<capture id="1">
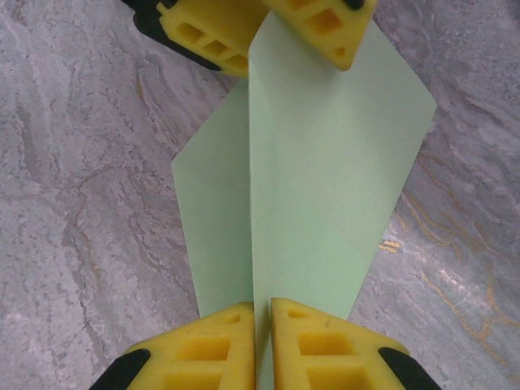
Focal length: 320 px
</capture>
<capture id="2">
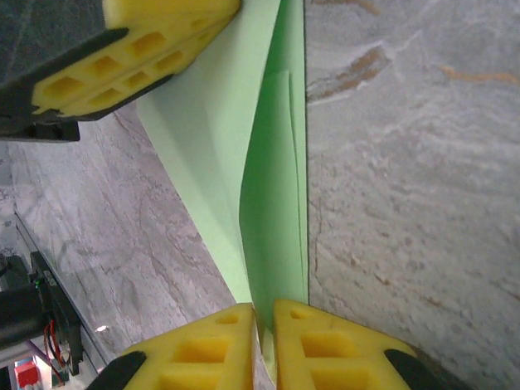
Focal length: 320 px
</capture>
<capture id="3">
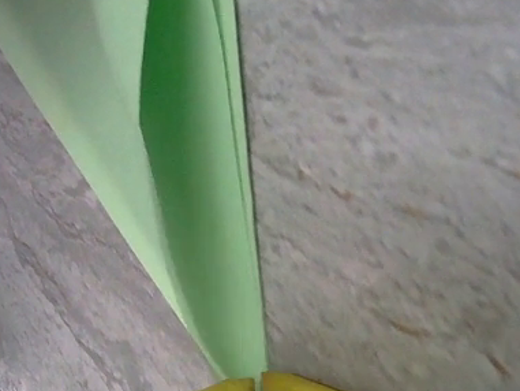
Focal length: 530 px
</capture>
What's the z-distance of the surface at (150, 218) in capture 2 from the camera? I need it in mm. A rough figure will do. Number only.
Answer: 161
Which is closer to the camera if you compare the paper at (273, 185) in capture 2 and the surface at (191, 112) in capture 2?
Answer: paper at (273, 185) in capture 2
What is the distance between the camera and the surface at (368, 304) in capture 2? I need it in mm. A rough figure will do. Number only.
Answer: 76
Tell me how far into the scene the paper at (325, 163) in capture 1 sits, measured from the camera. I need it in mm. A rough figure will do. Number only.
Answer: 137
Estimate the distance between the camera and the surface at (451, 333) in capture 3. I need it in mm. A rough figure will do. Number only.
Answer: 70
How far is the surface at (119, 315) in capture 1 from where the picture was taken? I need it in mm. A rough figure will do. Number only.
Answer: 120
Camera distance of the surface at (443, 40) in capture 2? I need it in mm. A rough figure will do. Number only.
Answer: 57
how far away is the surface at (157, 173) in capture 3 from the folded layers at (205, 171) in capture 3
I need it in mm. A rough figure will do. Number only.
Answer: 15
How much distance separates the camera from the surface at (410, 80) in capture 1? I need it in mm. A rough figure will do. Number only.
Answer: 173
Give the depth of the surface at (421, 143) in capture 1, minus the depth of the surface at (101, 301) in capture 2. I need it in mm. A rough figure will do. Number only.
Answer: -88
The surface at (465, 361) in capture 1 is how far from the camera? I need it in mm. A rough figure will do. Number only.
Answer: 119
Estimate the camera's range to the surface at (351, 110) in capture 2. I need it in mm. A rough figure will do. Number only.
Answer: 72
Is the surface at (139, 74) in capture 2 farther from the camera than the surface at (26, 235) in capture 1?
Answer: Nope
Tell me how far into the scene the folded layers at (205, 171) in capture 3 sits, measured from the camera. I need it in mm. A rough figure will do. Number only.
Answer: 96
